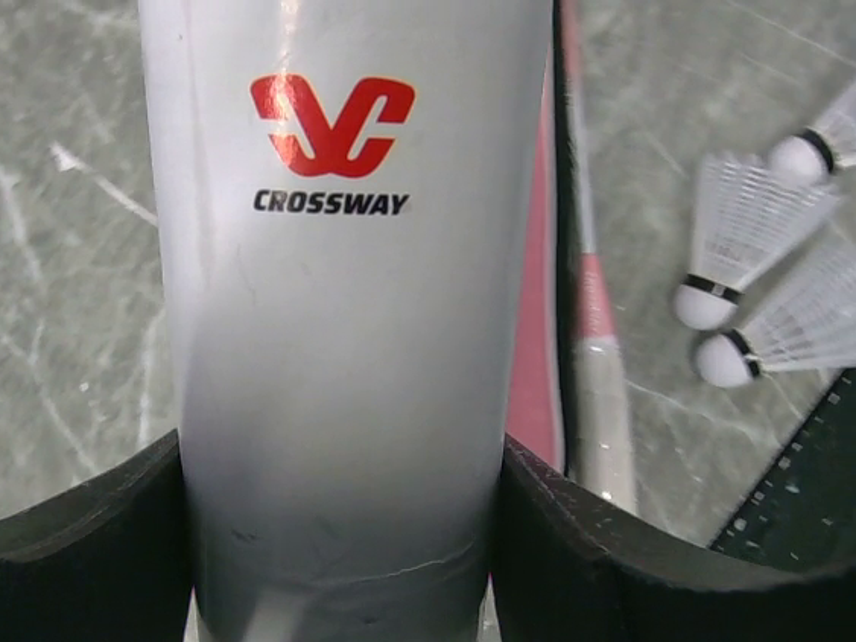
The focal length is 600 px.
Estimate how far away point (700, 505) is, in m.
0.303
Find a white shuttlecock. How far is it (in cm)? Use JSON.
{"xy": [753, 216], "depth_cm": 26.8}
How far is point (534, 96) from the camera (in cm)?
8.8
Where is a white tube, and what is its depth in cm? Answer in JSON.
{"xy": [344, 145], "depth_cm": 7.6}
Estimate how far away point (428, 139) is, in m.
0.078
